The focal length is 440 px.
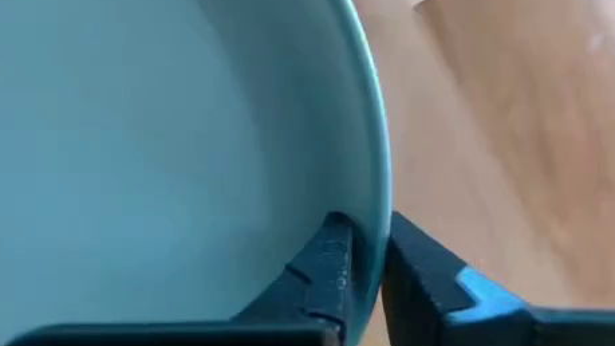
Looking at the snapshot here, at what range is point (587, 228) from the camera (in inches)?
4.37

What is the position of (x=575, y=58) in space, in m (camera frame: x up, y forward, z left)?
(0.028, 0.101, -0.064)

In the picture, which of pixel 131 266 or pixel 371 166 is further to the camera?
pixel 131 266

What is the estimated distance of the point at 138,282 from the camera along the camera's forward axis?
0.384 ft

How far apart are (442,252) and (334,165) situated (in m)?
0.033

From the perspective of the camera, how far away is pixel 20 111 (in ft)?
0.354

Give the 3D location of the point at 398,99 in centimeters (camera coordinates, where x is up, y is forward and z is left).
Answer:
(1.8, 10.5, -2.2)

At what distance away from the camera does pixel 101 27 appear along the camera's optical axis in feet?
0.336

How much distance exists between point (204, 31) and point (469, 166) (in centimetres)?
7.3

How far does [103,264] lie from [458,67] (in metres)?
0.104

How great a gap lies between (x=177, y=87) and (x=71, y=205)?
0.042 meters

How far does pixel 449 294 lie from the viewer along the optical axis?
0.065 meters

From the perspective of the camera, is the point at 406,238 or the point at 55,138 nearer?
the point at 406,238

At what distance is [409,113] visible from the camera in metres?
0.106

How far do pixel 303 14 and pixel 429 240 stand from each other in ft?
0.178

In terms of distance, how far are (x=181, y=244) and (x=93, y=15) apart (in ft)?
0.195

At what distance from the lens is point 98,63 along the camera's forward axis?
10.5 cm

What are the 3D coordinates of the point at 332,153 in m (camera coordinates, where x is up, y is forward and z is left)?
(0.005, 0.101, -0.006)

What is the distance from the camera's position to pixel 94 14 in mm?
102

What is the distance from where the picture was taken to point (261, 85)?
103mm

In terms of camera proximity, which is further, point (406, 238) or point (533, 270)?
point (533, 270)
